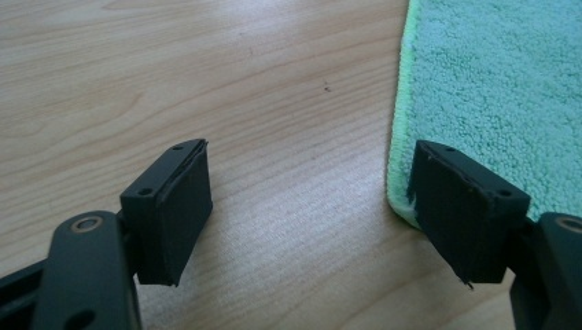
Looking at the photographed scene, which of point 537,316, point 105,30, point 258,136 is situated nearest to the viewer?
point 537,316

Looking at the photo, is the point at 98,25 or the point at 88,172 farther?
the point at 98,25

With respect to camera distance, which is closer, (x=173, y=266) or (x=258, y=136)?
(x=173, y=266)

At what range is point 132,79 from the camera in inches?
5.02

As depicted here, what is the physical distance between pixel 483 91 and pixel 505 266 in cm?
8.8

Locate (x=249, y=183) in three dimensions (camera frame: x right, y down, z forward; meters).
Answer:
(-0.015, 0.007, 0.108)

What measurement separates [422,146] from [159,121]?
97 millimetres

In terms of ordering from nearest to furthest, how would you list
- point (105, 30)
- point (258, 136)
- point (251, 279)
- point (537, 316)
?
1. point (537, 316)
2. point (251, 279)
3. point (258, 136)
4. point (105, 30)

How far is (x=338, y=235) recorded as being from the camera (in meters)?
0.101

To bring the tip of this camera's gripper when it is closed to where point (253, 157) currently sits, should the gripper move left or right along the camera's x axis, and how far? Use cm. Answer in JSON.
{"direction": "left", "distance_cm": 1.9}

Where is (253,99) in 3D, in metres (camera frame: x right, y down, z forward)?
(-0.016, -0.027, 0.124)

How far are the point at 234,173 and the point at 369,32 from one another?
0.312 ft

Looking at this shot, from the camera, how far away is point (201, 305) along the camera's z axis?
0.298 feet

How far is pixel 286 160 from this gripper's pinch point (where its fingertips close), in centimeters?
0.9

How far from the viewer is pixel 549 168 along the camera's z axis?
101 millimetres

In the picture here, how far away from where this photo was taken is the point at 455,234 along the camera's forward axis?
75mm

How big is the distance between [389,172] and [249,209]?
0.171ft

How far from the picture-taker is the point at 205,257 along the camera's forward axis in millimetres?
97

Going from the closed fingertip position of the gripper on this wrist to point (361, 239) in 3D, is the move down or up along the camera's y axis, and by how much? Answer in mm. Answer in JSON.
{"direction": "down", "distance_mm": 30}

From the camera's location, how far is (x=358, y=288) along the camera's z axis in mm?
94

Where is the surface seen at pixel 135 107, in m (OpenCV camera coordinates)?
(-0.064, -0.023, 0.121)

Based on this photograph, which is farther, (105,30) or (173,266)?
(105,30)

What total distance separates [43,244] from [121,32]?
98 mm

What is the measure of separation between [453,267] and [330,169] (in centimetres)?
5.1

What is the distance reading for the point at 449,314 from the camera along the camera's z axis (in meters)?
0.091

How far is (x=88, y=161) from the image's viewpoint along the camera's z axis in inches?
4.35

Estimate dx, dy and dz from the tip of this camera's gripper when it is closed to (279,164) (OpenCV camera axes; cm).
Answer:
(-0.9, 0.4, 0.4)
